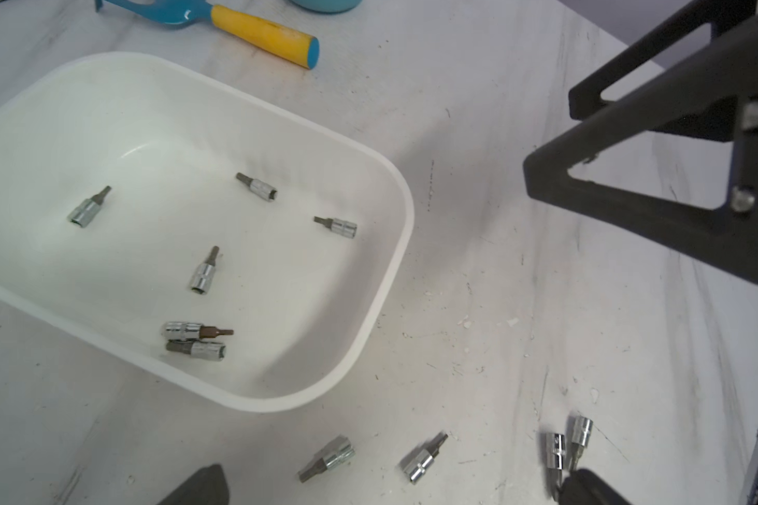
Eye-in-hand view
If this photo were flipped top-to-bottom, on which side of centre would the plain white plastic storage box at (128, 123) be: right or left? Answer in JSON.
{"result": "left"}
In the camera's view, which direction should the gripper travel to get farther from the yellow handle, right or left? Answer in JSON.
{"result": "right"}
